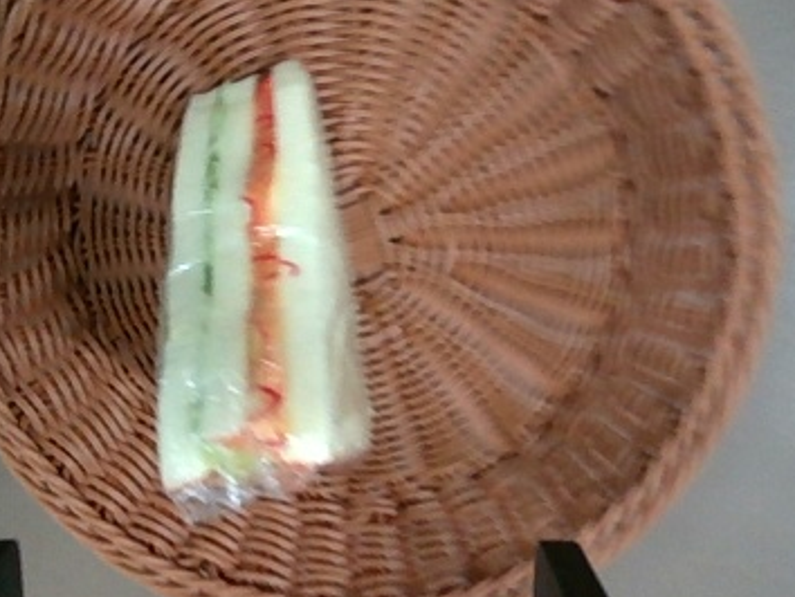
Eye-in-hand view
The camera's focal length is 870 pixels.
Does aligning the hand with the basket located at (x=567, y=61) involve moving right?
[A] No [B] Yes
[B]

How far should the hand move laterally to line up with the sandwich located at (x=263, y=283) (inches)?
Left by 0.5 inches.

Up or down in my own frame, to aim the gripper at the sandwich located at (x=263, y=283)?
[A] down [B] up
[B]

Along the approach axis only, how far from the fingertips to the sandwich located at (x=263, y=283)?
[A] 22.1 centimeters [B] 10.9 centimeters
[B]

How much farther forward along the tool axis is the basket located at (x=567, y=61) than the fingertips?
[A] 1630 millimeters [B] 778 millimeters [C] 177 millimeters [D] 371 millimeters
[C]

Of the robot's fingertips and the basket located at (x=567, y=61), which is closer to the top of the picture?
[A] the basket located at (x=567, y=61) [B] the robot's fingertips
[A]

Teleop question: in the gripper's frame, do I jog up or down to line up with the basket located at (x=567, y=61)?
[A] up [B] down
[A]

